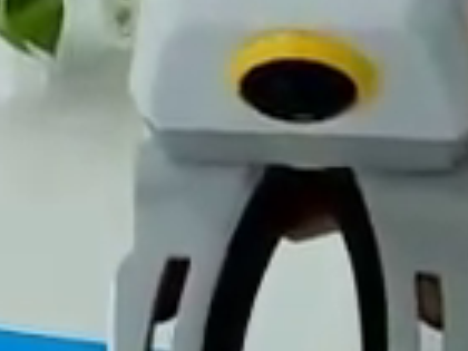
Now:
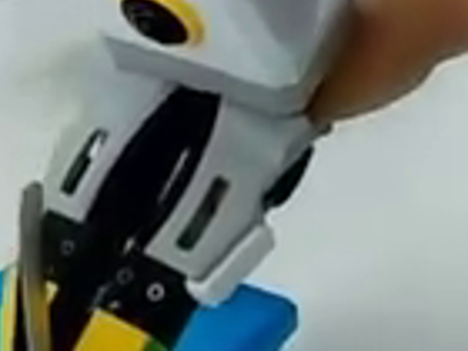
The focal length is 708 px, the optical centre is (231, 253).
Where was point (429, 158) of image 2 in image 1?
hidden
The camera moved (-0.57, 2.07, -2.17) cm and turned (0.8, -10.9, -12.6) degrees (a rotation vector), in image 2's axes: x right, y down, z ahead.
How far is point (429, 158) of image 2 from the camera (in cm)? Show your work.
In image 1: hidden, so can't triangulate
Depth ≈ 56.2 cm
